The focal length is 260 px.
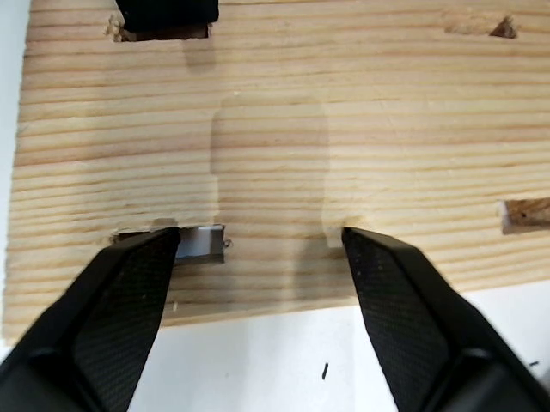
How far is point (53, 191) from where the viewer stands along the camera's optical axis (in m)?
0.10

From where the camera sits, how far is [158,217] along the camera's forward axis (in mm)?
102

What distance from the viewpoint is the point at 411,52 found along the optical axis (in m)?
0.12

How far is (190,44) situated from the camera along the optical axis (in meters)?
0.11

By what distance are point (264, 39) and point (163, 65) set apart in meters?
0.04

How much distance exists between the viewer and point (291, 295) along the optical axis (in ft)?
0.33

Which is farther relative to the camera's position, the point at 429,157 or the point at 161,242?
the point at 429,157

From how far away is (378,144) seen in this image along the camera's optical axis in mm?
109

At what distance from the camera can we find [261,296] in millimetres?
100

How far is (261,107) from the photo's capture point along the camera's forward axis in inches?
4.26

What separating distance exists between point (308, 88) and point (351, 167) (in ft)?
0.12

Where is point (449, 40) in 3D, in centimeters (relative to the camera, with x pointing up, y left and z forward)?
(8.2, -8.2, 11.8)

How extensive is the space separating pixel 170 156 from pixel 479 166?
13.0cm

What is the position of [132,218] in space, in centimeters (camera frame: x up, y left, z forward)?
(0.1, 5.2, 10.1)

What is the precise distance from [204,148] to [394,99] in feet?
0.27

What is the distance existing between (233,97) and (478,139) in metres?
0.11

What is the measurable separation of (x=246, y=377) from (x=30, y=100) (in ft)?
0.46

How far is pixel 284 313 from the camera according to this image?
0.10m

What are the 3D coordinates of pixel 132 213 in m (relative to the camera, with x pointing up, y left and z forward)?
(0.003, 0.052, 0.101)

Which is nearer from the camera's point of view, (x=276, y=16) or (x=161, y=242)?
(x=161, y=242)
